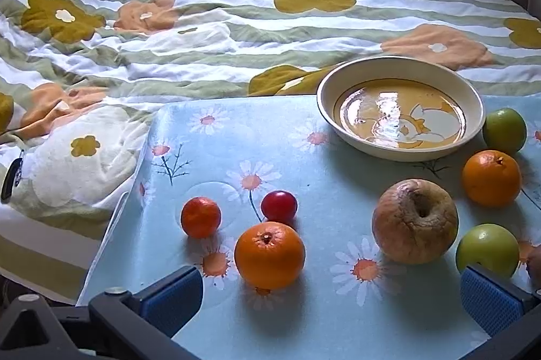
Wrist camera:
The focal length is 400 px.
<question>Should I advise someone starting from the orange at pixel (270, 250) to search to the left in the image for the apple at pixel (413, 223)?</question>
<answer>No.</answer>
<question>If the image were mirrored left-to-right, which side would the orange at pixel (270, 250) be on relative to the apple, right or left?</question>
<answer>Right.</answer>
